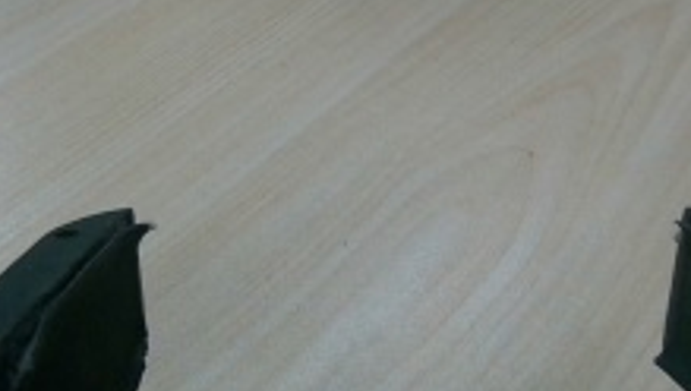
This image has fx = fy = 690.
distance from camera to the point at 604,14 - 8 inches
the point at 225,178 camera range - 7 inches
the point at 629,121 depth (from camera) - 7 inches
